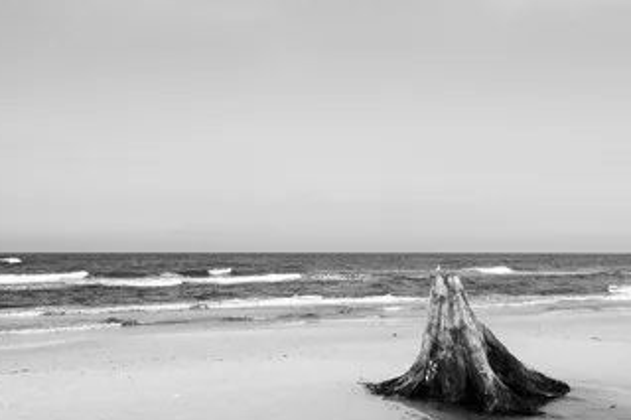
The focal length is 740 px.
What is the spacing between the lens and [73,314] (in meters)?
28.4

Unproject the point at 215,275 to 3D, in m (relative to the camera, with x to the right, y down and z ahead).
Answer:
(-8.47, 5.49, 62.38)

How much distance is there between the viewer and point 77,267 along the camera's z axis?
7519 cm

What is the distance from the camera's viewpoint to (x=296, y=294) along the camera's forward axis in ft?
133

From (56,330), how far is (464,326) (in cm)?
1512

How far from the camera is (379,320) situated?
1011 inches

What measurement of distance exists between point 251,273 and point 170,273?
738 centimetres

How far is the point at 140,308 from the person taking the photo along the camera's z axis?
31143mm

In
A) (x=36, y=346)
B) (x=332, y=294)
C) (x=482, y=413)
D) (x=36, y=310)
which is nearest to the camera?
(x=482, y=413)

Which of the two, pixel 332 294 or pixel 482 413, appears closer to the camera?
pixel 482 413

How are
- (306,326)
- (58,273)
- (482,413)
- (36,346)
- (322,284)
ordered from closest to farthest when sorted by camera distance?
1. (482,413)
2. (36,346)
3. (306,326)
4. (322,284)
5. (58,273)

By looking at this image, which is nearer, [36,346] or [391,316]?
[36,346]

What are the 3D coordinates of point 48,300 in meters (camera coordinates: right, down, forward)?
(-12.73, 4.32, 34.75)

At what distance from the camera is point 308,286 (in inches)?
1843

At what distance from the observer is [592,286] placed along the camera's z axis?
1927 inches

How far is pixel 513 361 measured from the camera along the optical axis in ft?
39.0

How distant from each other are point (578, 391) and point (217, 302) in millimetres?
24296

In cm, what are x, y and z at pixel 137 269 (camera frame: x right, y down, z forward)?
(-1746, 577, 7154)

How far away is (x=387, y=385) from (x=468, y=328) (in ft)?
5.43

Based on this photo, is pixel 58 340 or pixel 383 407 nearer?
pixel 383 407

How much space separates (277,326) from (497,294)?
2274cm

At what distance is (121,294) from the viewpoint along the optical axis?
3906 cm

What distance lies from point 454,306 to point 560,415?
2.06 meters
